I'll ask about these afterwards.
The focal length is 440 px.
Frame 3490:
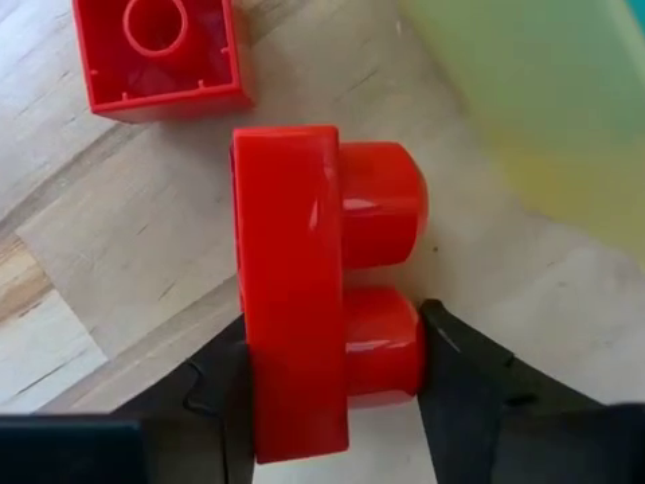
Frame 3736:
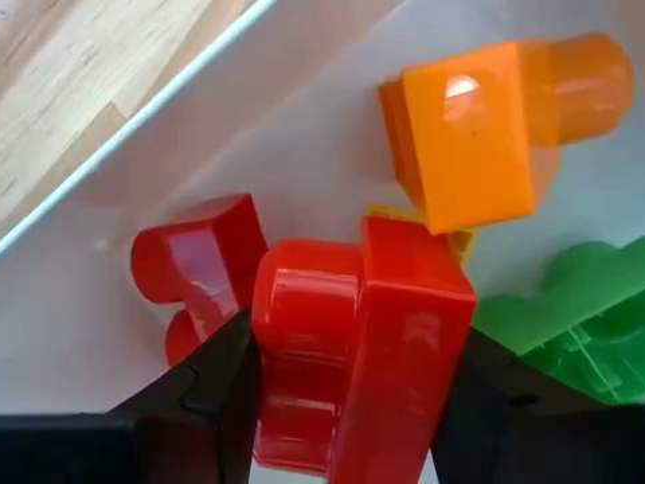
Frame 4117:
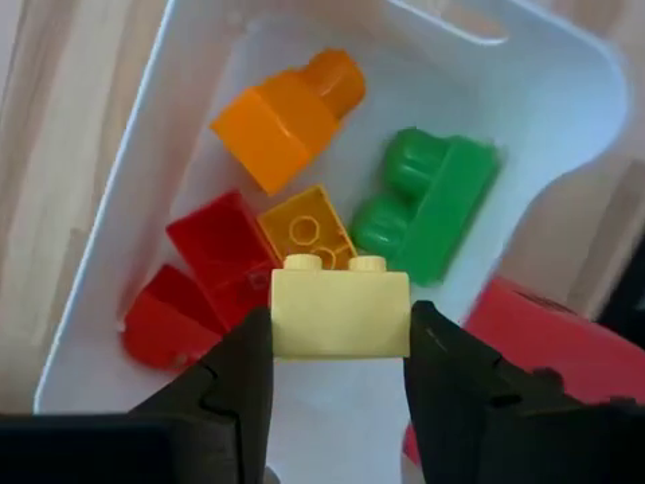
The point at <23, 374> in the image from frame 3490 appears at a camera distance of 4.6 in.
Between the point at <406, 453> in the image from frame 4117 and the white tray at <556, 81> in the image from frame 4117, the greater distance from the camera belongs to the point at <406, 453> in the image from frame 4117.
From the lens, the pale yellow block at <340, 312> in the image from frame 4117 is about 3.8 in away.
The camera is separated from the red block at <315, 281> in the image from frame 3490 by 3.2 in.
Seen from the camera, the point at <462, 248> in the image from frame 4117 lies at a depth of 7.3 in.
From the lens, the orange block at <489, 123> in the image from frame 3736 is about 3.0 in away.
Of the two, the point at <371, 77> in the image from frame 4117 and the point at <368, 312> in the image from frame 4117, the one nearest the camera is the point at <368, 312> in the image from frame 4117.
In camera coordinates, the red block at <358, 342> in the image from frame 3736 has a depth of 3.1 in.
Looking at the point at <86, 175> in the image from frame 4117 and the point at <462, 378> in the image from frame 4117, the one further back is the point at <86, 175> in the image from frame 4117.
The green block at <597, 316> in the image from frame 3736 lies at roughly 4.7 in from the camera.
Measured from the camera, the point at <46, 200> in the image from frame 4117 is 7.9 in away.
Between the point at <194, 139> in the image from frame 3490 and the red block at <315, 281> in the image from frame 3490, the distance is 2.1 in.
